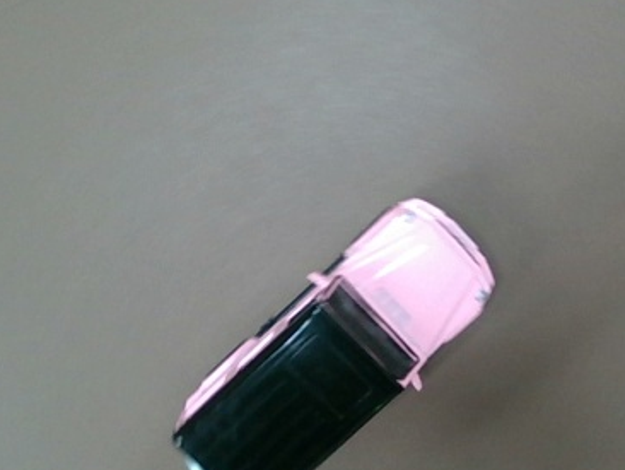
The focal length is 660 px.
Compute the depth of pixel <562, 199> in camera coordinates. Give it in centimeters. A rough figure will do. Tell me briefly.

Pixel <562, 199> is at a depth of 25 cm.

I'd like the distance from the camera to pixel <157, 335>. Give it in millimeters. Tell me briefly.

From the lens, pixel <157, 335> is about 273 mm away.

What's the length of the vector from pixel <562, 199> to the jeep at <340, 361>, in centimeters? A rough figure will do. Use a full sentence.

A string stretched from pixel <562, 199> to the jeep at <340, 361> would measure 11 cm.

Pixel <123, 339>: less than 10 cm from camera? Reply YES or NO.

NO

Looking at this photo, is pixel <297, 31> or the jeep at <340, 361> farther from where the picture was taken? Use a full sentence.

Checking pixel <297, 31> against the jeep at <340, 361>, the farther from the camera turns out to be pixel <297, 31>.

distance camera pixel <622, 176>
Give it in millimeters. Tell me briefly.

In camera coordinates, pixel <622, 176> has a depth of 245 mm.

